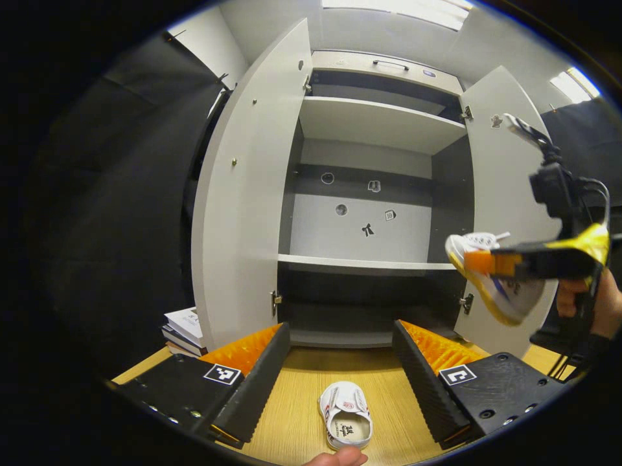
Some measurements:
(1) For this image, determine the depth of the spot at (330,185).
Solution: 63.9 cm.
(2) For this image, determine the depth of the tall grey wooden shoe cabinet located at (376,213).
Solution: 63.0 cm.
(3) For this image, determine the depth of the spot at (474,225).
Solution: 37.3 cm.
(4) For this image, determine the depth of the spot at (311,199).
Solution: 64.6 cm.
